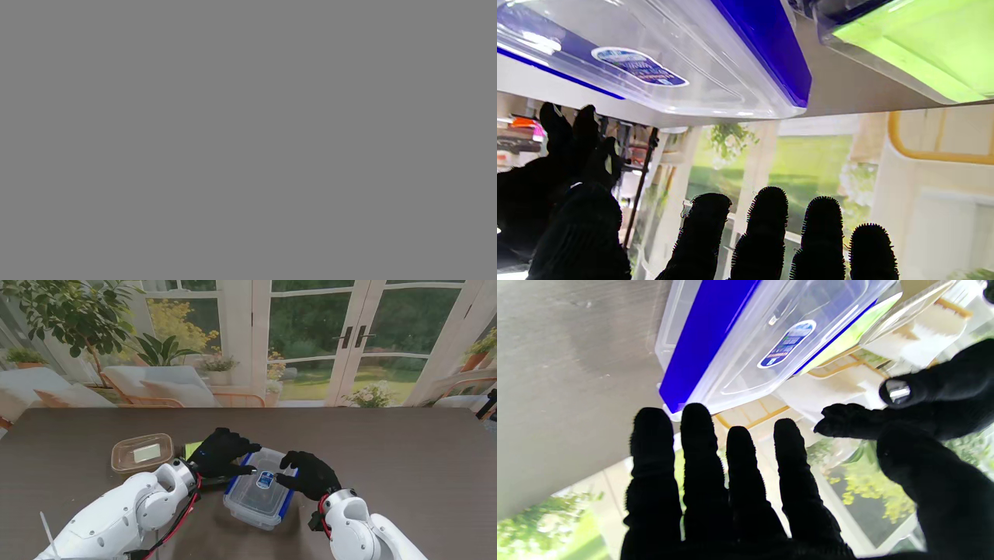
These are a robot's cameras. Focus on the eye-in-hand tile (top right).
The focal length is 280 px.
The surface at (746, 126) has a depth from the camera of 655 mm.
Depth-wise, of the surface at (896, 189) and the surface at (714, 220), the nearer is the surface at (714, 220).
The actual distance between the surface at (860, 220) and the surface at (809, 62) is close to 230 mm.
